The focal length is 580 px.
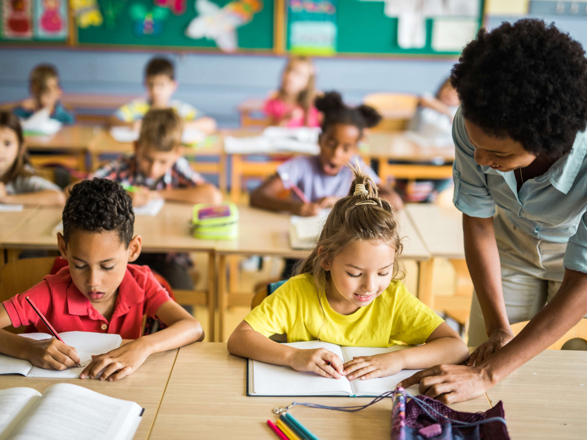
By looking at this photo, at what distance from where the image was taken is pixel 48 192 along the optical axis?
95.6 inches

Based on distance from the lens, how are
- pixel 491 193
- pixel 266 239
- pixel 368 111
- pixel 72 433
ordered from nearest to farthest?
pixel 72 433
pixel 491 193
pixel 266 239
pixel 368 111

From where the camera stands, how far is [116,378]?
114 centimetres

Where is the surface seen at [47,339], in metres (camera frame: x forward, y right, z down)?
(1.23, -0.52, 0.25)

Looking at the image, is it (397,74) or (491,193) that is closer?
(491,193)

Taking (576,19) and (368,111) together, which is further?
(576,19)

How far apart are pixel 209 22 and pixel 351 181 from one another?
4.05m

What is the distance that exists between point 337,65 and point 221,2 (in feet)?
3.80

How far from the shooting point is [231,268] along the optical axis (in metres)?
3.02

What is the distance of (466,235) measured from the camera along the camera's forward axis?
144cm

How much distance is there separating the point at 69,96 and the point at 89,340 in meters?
4.16

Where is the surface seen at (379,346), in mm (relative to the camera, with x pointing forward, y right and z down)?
(1346, 199, 294)

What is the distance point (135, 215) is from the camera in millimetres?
2195

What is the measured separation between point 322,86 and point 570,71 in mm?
4444

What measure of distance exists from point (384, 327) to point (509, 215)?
48 centimetres

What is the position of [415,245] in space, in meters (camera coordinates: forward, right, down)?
(2.13, 0.45, 0.09)

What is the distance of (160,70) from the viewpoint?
4007 millimetres

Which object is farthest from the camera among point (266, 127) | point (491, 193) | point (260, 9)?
point (260, 9)

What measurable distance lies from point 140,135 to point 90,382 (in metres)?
1.67

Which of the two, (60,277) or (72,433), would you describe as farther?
(60,277)

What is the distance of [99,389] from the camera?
1.11 meters

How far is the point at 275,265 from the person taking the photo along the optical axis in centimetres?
367

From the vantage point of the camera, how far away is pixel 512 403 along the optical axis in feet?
3.65
